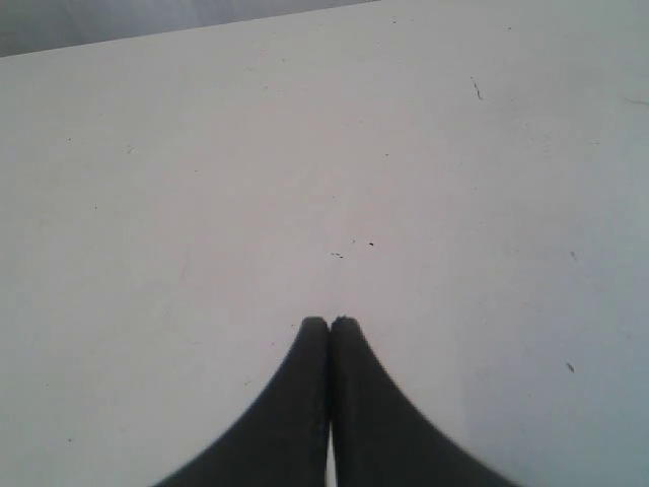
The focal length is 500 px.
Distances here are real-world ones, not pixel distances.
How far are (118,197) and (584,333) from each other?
0.335m

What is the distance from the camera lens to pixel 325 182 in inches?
14.67

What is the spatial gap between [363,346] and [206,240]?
0.260m

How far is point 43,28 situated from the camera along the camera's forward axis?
0.658 meters

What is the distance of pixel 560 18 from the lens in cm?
52.9

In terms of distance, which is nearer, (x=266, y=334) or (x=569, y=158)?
(x=266, y=334)

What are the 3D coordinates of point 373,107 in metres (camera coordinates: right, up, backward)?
(0.045, 0.101, -0.442)

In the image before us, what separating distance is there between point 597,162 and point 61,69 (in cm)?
56.8

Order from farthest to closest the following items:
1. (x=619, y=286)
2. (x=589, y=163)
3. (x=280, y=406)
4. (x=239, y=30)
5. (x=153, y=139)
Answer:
1. (x=239, y=30)
2. (x=153, y=139)
3. (x=589, y=163)
4. (x=619, y=286)
5. (x=280, y=406)

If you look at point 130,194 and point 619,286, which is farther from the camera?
point 130,194

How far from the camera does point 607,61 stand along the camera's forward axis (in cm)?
44.9

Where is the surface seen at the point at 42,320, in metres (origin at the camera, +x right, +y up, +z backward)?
(-0.176, -0.062, -0.315)

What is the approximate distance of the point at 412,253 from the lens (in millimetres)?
308

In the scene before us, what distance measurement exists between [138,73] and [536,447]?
517 mm

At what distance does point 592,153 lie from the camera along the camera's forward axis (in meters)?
0.351

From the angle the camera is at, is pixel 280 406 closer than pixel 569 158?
Yes

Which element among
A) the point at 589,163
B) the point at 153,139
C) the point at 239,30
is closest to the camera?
the point at 589,163

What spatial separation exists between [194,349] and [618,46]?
45.8cm

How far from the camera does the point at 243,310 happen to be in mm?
295

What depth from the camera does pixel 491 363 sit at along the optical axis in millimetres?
249

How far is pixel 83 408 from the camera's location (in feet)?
0.872

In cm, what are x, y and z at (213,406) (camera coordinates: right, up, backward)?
(-5.5, -9.4, -25.5)

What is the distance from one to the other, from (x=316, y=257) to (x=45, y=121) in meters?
0.357
